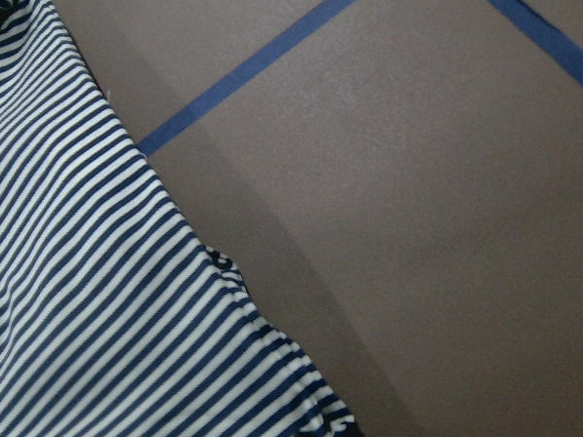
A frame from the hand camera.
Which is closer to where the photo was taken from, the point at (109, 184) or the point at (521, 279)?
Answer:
The point at (521, 279), I think.
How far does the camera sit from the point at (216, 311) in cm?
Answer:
Close to 16.1 cm.
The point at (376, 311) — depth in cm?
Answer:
Around 16.6 cm.
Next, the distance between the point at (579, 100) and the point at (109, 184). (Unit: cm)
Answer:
They're about 18.2 cm apart.
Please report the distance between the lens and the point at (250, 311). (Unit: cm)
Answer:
The depth is 16.2 cm.
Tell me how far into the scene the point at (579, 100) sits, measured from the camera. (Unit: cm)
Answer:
It's 16.5 cm away.
